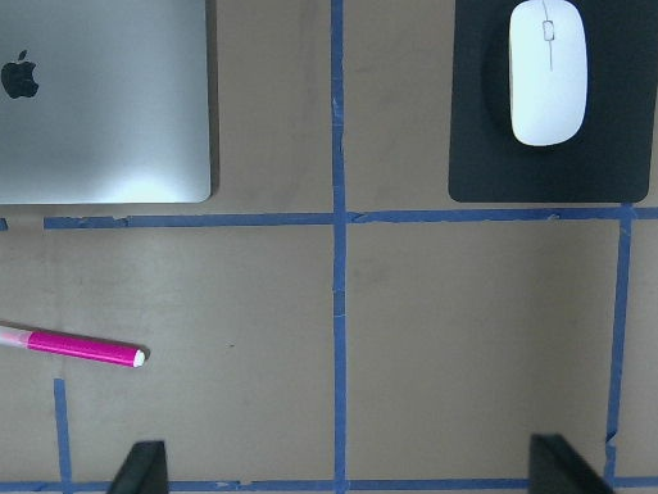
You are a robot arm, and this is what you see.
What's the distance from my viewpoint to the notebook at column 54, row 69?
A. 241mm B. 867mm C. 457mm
C
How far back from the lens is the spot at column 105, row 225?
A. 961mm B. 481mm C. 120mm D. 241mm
B
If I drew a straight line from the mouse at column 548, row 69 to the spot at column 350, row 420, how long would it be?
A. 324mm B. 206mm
A
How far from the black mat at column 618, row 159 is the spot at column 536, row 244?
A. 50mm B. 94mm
B
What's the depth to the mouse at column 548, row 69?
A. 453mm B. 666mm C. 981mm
A
